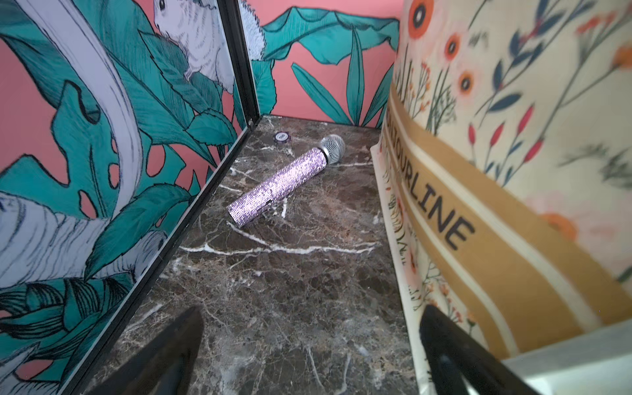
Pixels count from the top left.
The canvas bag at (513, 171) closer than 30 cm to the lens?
Yes.

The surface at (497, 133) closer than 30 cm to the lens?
Yes.

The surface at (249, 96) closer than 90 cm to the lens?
Yes.

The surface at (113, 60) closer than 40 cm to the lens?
Yes.

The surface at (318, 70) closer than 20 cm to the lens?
No.

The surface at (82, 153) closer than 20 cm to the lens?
No.

